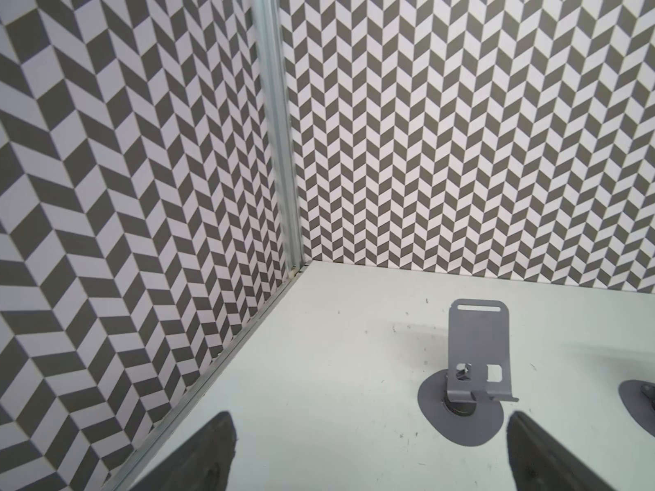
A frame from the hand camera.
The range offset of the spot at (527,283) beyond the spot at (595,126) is 7.4 centimetres.
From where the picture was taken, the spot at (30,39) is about 22.5 centimetres away.
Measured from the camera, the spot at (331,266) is 56.1 centimetres away.
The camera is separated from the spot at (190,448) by 7.7 centimetres.
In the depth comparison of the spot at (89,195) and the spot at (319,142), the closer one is the spot at (89,195).
